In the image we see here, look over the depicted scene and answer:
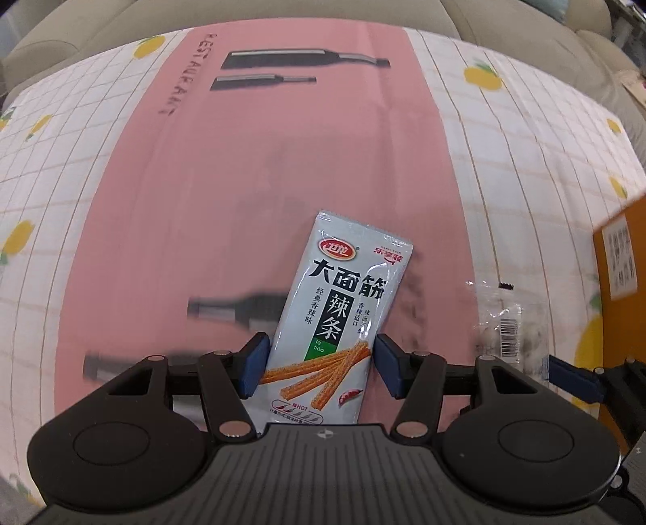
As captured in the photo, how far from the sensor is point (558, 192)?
0.22 metres

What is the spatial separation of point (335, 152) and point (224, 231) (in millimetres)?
98

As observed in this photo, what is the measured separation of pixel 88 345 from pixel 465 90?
1.329 ft

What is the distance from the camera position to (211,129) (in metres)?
0.21

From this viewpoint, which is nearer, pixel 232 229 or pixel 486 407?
pixel 486 407

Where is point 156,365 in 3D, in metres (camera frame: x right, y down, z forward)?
(-0.055, 0.031, 0.084)

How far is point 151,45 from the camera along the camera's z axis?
0.27 meters

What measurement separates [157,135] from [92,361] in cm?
18.7

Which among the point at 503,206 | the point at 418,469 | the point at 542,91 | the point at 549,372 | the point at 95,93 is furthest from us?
the point at 542,91

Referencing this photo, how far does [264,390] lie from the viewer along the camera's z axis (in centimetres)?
13.6

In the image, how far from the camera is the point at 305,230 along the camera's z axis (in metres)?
0.19

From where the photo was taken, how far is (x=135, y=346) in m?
0.15

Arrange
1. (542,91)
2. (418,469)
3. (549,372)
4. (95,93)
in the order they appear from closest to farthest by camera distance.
(418,469) → (549,372) → (95,93) → (542,91)

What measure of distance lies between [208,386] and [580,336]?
257 millimetres

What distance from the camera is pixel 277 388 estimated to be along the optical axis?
136mm

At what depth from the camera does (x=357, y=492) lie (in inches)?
1.69

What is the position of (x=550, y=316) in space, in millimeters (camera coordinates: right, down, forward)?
(168, 35, 176)

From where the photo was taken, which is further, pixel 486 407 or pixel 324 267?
pixel 324 267

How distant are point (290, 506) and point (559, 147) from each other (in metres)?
0.38

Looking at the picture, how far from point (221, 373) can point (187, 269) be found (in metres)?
0.11

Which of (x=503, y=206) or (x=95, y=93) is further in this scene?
(x=95, y=93)

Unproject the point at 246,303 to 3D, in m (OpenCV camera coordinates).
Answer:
(-0.045, 0.019, 0.169)

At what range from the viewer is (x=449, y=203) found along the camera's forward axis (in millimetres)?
201
